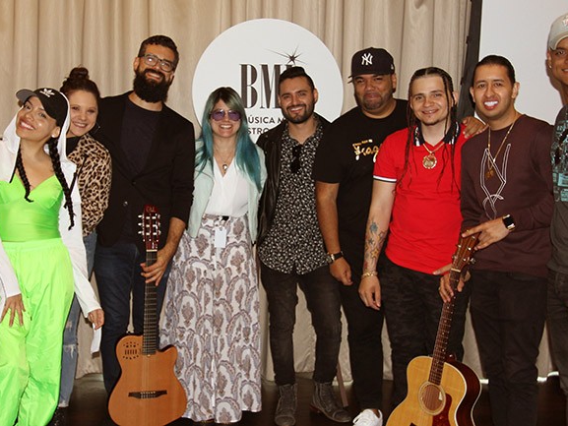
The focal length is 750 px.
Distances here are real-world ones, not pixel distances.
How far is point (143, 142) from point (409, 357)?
5.62 ft

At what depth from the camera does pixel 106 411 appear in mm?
4165

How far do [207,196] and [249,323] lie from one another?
0.71 m

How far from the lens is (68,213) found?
10.7 ft

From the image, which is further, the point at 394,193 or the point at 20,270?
the point at 394,193

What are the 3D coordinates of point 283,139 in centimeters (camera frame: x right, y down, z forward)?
(-1, -39, 399)

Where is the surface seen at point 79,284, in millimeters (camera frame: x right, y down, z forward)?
(-903, 317, 3280)

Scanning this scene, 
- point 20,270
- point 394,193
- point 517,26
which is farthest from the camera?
point 517,26

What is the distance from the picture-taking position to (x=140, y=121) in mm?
3840

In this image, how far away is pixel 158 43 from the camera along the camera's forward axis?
3.83 meters

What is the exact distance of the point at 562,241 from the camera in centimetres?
301

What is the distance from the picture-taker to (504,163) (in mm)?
3227

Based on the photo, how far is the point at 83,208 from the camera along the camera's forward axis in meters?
3.68

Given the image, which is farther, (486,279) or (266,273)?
(266,273)

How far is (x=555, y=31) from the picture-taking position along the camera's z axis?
3.05m

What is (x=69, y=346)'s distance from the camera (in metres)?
3.94

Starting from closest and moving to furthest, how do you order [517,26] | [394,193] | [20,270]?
[20,270]
[394,193]
[517,26]

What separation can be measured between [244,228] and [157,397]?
965 mm

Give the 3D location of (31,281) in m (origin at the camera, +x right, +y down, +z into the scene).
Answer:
(-1.05, 0.28, 3.07)

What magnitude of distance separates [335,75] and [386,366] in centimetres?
193

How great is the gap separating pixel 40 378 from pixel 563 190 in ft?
7.40

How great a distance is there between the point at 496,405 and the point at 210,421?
1.49 meters

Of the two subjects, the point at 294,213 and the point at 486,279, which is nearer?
the point at 486,279
